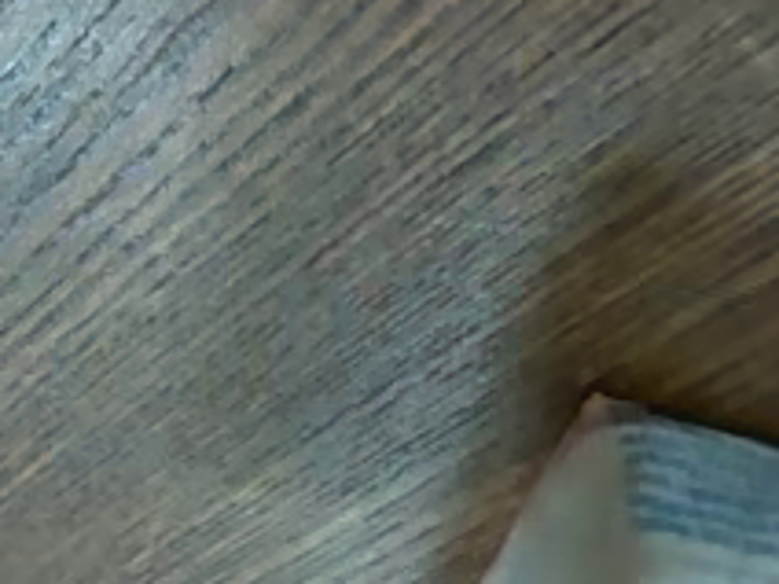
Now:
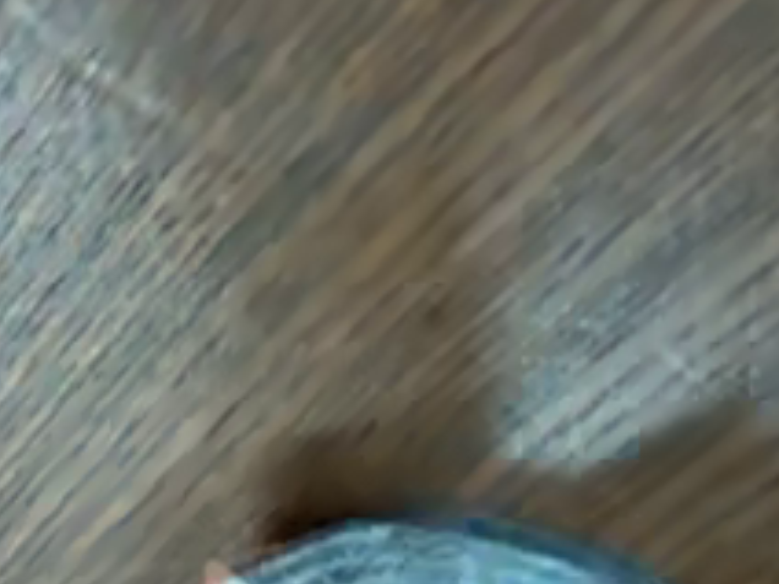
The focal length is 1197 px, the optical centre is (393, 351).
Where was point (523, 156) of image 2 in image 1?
out of view
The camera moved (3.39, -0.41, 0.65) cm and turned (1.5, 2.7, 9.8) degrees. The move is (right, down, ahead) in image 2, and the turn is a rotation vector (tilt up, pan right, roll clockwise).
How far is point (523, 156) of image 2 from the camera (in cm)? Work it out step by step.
In image 1: out of view, so can't triangulate
Estimated depth: about 7.8 cm
